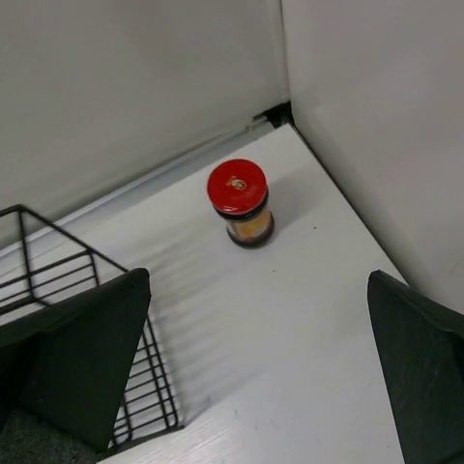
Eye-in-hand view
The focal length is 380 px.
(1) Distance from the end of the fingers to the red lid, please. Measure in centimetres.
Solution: 27.4
